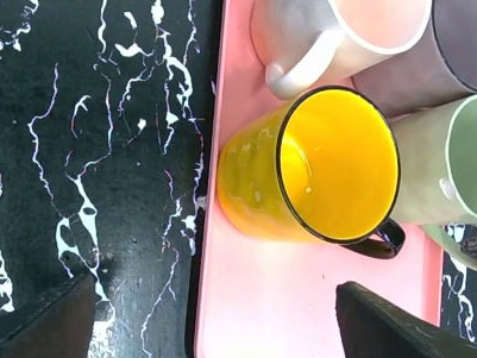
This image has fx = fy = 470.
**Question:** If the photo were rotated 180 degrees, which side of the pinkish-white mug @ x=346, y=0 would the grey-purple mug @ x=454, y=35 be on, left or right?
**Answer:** left

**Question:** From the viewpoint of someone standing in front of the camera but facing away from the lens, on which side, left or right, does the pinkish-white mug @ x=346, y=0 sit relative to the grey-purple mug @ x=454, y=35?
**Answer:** left

